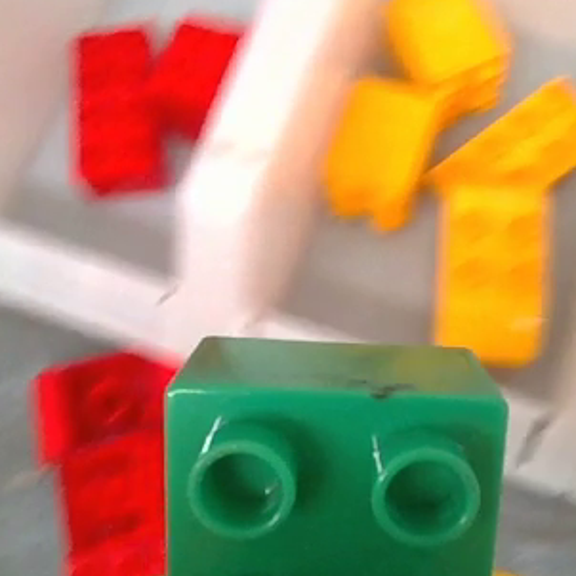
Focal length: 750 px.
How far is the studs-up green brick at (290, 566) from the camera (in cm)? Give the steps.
Actual span ≈ 3.1 cm
Opposite edges: (168, 566), (491, 566)
Span in the image = 491 - 168 = 323 px
Depth = focal length × actual span / span in the image = 750 × 3.1 / 323 = 7.2 cm
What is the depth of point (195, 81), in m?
0.262
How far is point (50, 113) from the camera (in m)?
0.304
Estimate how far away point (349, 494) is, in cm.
6.9
